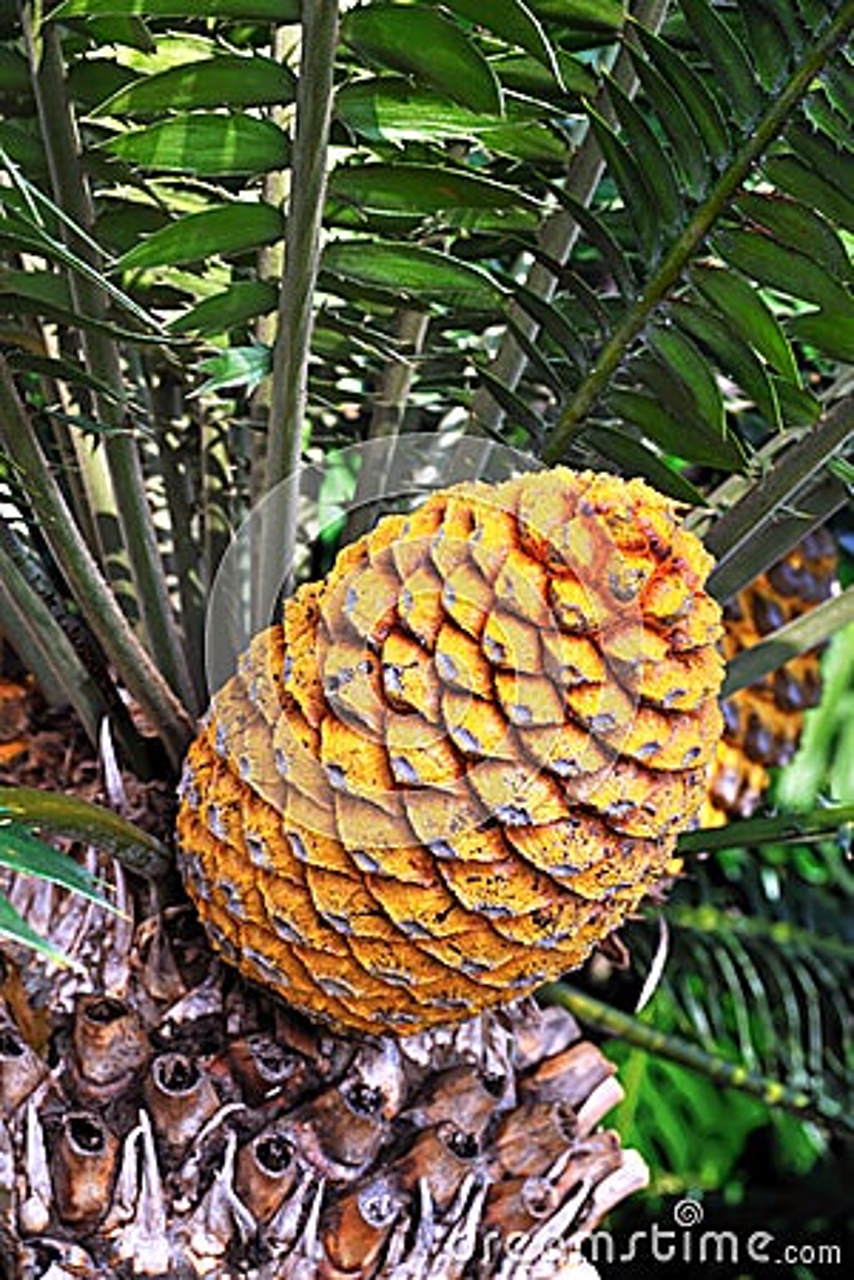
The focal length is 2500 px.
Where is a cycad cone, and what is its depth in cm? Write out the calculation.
Pixel: (459, 755)
Edges: (254, 977), (670, 504)
Size in the image = sqrt((670 - 254)^2 + (977 - 504)^2) = 630 px
True size: about 34.6 cm
Distance = focal length * true size / size in the image = 2500 * 34.6 / 630 = 137.3 cm
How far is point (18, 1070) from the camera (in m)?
1.465
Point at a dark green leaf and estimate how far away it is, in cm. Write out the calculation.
Pixel: (422, 189)
Edges: (331, 183), (536, 203)
Size in the image = sqrt((536 - 331)^2 + (203 - 183)^2) = 206 px
True size: about 11.9 cm
Distance = focal length * true size / size in the image = 2500 * 11.9 / 206 = 144.4 cm
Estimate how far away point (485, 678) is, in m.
1.353
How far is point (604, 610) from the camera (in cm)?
134.1
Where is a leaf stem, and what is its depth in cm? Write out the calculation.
Pixel: (106, 362)
Edges: (27, 4), (186, 704)
Size in the image = sqrt((186 - 27)^2 + (704 - 4)^2) = 718 px
True size: about 43.8 cm
Distance = focal length * true size / size in the image = 2500 * 43.8 / 718 = 152.5 cm
